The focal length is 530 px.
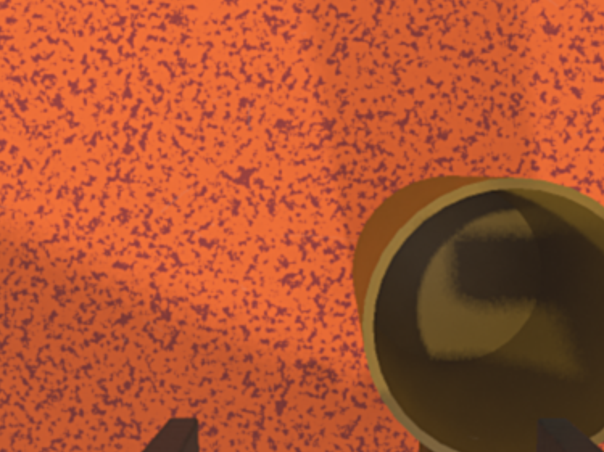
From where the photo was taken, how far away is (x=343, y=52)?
231 millimetres

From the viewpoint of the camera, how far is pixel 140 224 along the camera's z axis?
0.24m

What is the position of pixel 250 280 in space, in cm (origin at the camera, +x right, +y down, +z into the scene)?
(-2.3, 2.5, 24.4)

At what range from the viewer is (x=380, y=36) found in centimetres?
23.0

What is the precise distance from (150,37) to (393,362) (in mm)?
174

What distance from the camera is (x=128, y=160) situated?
242 mm

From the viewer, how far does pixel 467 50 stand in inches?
8.97

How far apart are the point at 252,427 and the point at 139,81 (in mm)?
166

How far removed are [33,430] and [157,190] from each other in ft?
0.42

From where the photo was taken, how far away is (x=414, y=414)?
167 millimetres

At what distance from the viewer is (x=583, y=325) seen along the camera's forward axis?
0.19 metres

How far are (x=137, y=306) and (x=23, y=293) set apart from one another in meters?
0.05

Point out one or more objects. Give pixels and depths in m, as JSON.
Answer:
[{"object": "mug", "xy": [503, 319], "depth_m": 0.235}]

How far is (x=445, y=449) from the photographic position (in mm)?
157

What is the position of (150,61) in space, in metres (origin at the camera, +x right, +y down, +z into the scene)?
(-0.067, -0.074, 0.237)
